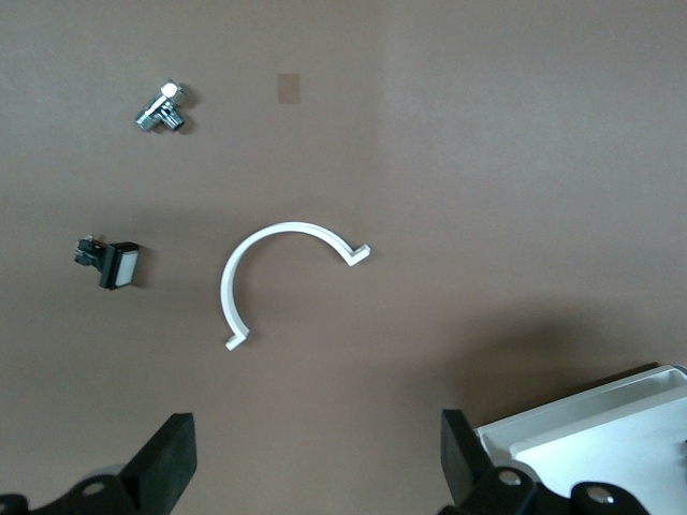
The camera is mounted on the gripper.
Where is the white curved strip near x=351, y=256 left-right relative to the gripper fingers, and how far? Approximately 1.5 centimetres right.
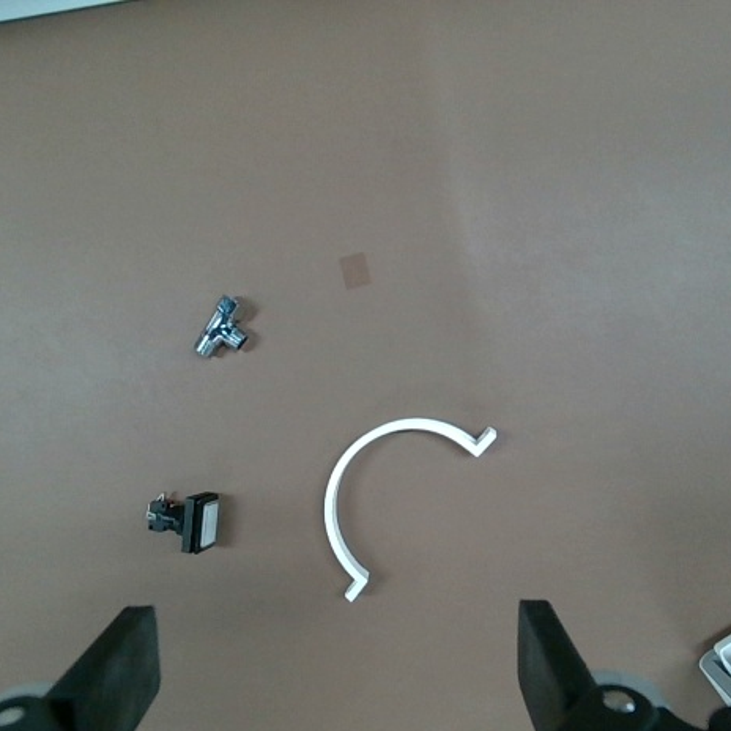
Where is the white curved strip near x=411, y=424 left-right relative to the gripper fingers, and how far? Approximately 3.8 centimetres right.
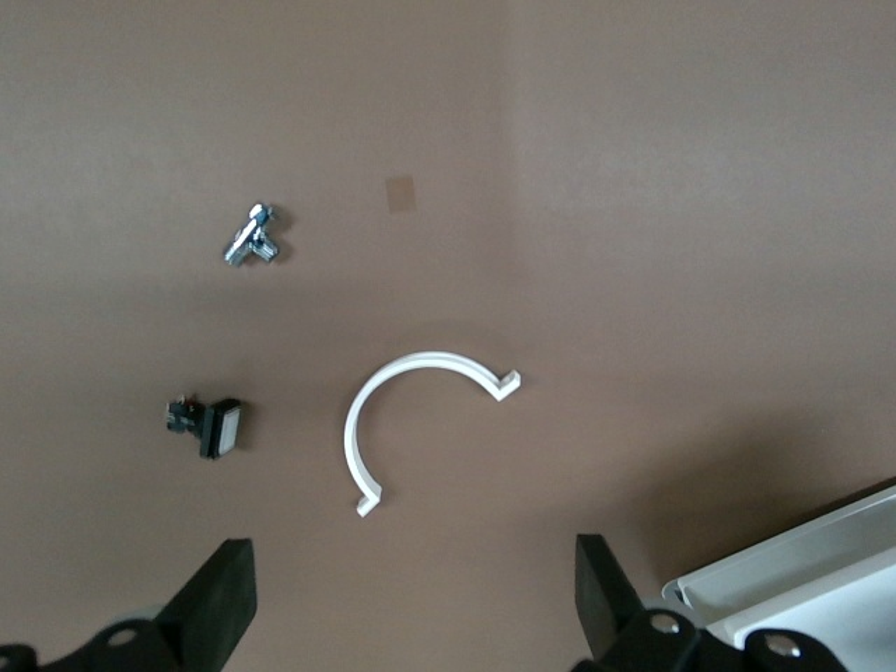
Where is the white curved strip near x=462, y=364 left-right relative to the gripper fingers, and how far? Approximately 1.9 centimetres right.
